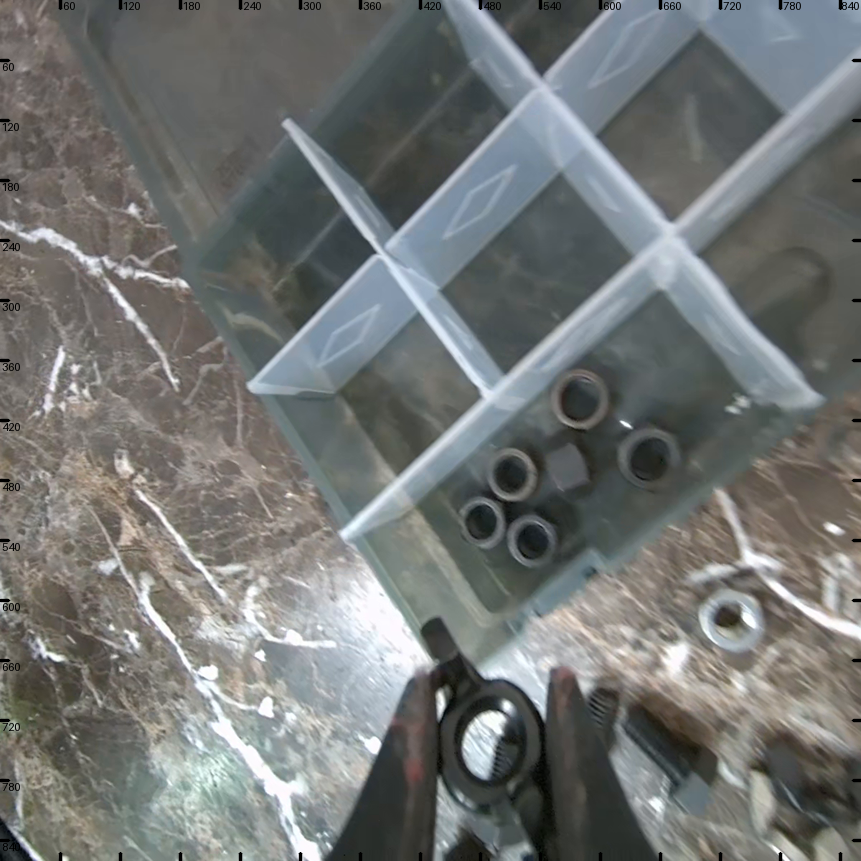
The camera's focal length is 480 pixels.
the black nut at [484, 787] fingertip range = 2.1 cm.
